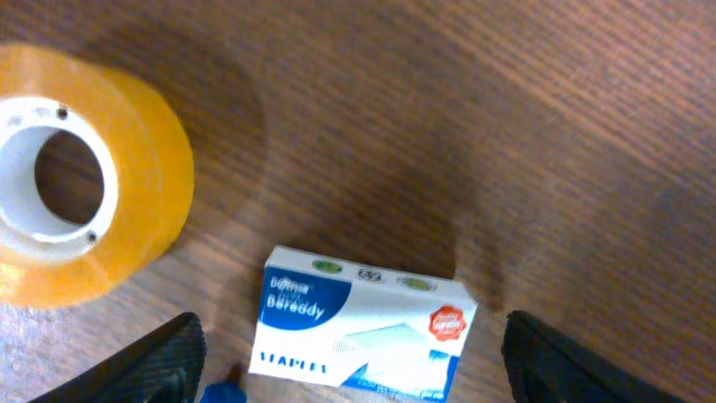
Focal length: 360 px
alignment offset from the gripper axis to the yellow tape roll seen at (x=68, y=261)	left by 6 cm and up by 3 cm
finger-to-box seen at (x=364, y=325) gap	1 cm
